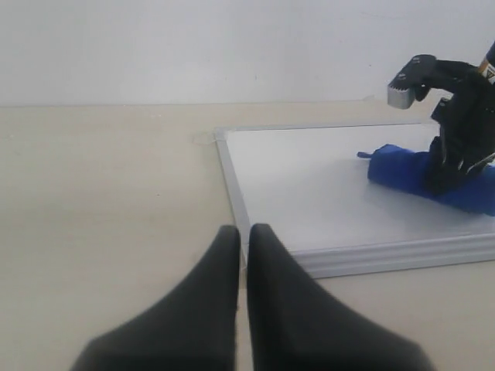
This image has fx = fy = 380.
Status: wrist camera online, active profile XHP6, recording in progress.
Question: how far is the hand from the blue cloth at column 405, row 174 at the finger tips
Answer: Approx. 37.5 cm.

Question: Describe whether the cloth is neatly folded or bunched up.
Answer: Bunched up

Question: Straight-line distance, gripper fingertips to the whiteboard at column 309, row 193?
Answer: Approx. 33.6 cm.

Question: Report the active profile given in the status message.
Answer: The active profile is XHP6.

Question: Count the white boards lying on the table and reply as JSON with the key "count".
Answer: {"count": 1}

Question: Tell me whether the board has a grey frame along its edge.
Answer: Yes, the board has a grey frame along its edge.

